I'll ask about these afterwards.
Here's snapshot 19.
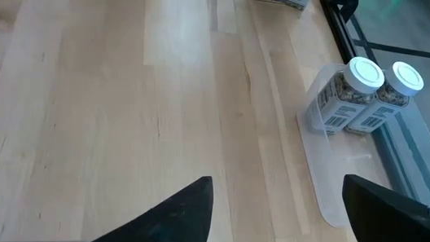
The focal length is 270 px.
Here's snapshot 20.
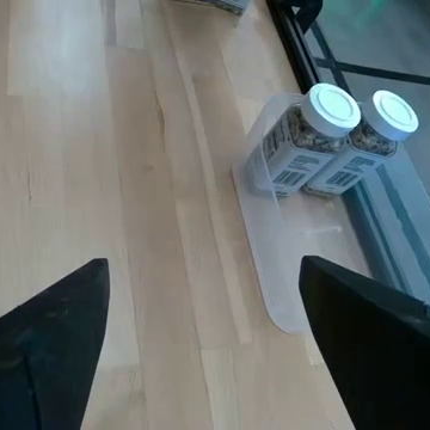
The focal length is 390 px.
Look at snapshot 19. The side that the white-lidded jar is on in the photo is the right.
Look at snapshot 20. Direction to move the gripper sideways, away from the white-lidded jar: left.
